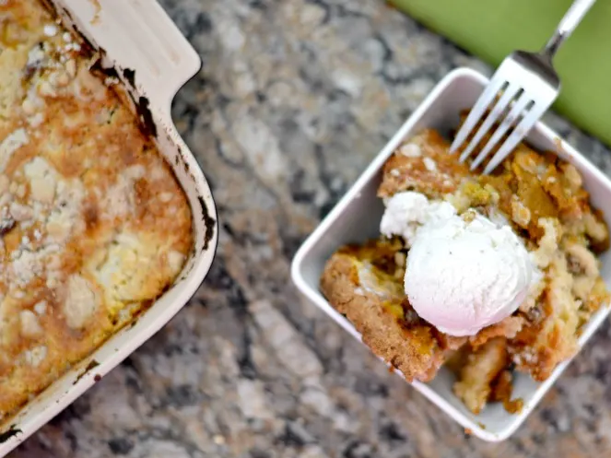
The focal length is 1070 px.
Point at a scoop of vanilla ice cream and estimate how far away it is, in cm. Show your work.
Pixel: (459, 264)
Edge pixels: (387, 201), (512, 311)
Size in the image = √((512 − 387)² + (311 − 201)²) = 167 px
True size ≈ 7.2 cm
Distance = focal length × true size ÷ size in the image = 1070 × 7.2 ÷ 167 = 46.1 cm
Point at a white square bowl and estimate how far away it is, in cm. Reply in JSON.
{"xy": [370, 212], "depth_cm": 51.7}
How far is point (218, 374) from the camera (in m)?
0.55
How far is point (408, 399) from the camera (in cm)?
55.2
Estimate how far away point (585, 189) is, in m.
0.50
